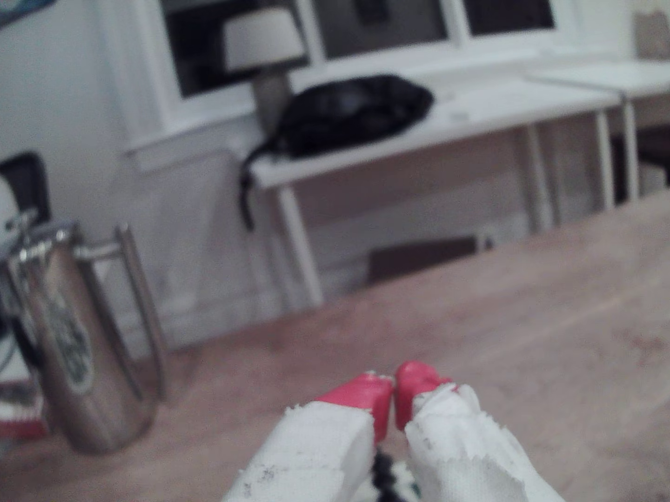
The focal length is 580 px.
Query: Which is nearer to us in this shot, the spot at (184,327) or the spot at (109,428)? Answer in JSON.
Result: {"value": "spot at (109,428)"}
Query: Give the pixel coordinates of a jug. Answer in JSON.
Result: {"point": [76, 338]}
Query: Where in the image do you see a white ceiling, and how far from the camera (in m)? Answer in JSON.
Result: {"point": null, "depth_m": null}
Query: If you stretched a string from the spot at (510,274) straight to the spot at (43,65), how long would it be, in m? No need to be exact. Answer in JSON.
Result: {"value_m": 1.5}
